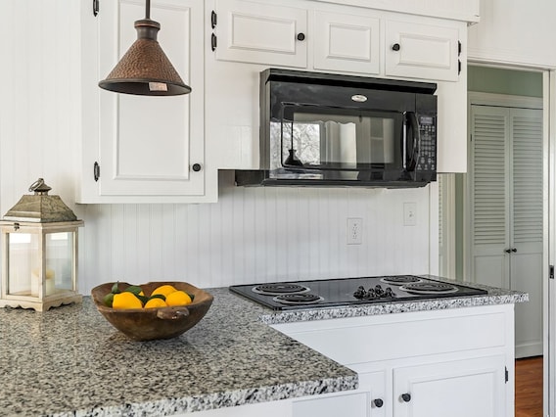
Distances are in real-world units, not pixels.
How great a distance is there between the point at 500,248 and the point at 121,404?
4101 mm

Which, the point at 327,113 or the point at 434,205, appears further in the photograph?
the point at 434,205

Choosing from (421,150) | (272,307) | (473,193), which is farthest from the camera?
(473,193)

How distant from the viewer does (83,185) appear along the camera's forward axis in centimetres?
212

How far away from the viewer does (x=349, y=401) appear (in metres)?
2.15

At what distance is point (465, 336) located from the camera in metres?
2.39

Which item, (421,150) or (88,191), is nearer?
(88,191)

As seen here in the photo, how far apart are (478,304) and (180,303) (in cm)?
139

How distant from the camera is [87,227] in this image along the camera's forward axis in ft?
7.86

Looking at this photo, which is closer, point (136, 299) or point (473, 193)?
point (136, 299)

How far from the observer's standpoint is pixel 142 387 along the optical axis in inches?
47.9

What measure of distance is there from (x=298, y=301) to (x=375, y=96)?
93 centimetres

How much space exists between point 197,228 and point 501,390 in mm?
1480

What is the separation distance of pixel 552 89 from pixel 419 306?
183 centimetres

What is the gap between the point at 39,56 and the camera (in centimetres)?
233

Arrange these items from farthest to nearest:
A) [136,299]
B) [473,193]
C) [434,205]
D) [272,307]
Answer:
[473,193], [434,205], [272,307], [136,299]

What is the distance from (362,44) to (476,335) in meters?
1.33

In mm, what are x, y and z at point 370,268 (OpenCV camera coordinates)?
(461, 300, 2891)

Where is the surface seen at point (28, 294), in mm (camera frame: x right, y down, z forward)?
(-902, 310, 2108)

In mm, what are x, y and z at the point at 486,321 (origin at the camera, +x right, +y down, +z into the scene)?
(879, 476, 2436)

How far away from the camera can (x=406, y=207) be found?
9.73 ft

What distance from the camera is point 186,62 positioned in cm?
226

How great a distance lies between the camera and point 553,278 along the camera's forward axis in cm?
330
